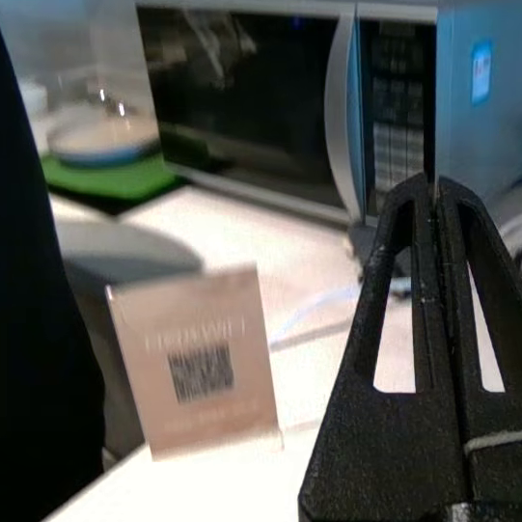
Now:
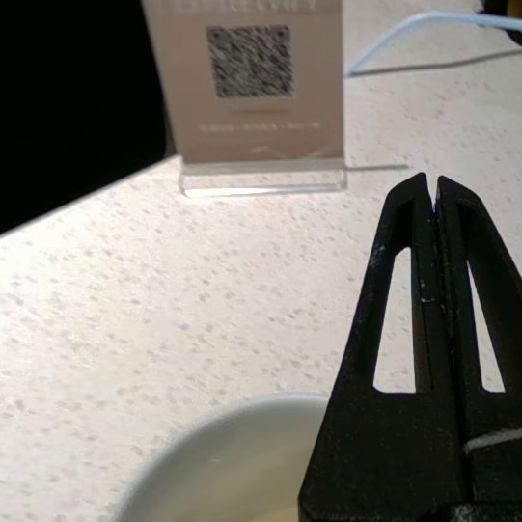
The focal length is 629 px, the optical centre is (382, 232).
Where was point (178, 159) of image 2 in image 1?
[147, 451]
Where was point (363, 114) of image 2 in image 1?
[287, 381]
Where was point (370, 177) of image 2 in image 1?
[302, 436]
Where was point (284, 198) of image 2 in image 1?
[238, 468]
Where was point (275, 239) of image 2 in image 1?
[238, 506]
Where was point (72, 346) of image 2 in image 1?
out of view
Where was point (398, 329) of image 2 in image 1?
out of view
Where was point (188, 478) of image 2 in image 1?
out of view
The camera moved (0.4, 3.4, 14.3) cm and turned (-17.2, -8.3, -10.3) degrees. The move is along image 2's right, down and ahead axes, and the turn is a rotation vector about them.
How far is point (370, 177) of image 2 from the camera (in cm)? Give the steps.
Same point in image 1: (302, 436)
Lens distortion: small
With the camera's turn undone = (302, 436) rotated by (17.2, 8.3, 10.3) degrees = (379, 232)
Disparity in y = 232 - 177 = 55 px
Pixels from centre = 232 - 232 = 0 px
Depth = (focal length * move down - pixels from centre * move ahead) / disparity = (629 * 3.4 - 0 * 14.3) / 55 = (2138.6 - 0) / 55 = 2138.6 / 55 = 38.9 cm
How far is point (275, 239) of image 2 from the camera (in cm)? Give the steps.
Same point in image 1: (238, 506)
Lens distortion: small
With the camera's turn undone = (238, 506) rotated by (17.2, 8.3, 10.3) degrees = (313, 280)
Disparity in y = 280 - 239 = 41 px
Pixels from centre = 280 - 232 = 48 px
Depth = (focal length * move down - pixels from centre * move ahead) / disparity = (629 * 3.4 - 48 * 14.3) / 41 = (2138.6 - 686.4) / 41 = 1452.2 / 41 = 35.4 cm
